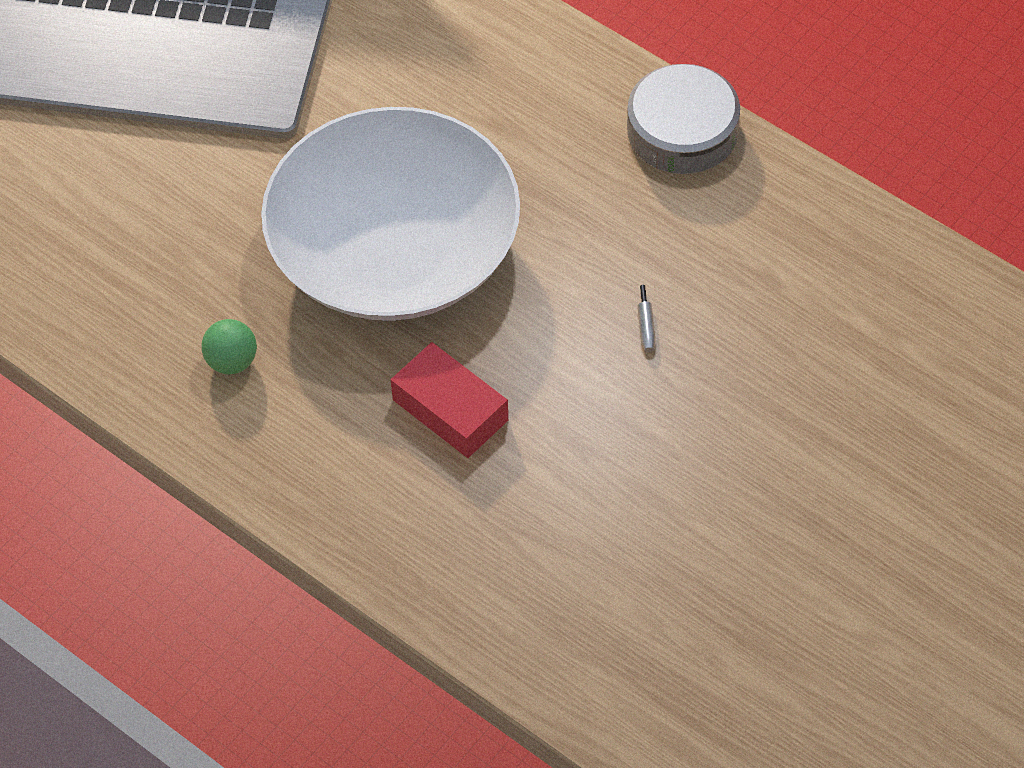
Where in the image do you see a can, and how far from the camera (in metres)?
(683, 118), 2.044 metres

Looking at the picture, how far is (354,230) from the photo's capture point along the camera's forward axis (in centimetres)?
203.4

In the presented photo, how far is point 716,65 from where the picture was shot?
10.458 ft

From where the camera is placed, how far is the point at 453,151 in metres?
2.04

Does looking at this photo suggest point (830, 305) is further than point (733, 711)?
Yes

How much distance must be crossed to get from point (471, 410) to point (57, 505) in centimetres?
107.6

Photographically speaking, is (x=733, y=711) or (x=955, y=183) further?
(x=955, y=183)

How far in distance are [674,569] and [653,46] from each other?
1431 mm

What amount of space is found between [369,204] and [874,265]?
0.38 metres

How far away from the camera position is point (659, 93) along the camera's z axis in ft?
6.75

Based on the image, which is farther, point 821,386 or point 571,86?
point 571,86

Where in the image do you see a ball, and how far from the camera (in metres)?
[229,346], 1.941 metres

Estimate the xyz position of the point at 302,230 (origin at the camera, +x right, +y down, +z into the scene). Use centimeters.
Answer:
(-15.6, -11.4, 201.9)

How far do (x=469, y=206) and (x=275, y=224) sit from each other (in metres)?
0.15

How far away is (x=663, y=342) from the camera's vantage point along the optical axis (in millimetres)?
1978

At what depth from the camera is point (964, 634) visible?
6.048 ft

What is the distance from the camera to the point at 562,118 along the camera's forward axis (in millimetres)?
2091

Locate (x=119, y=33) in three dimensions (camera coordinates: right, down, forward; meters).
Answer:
(-0.308, -0.275, 2.133)

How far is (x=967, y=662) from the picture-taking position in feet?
6.01
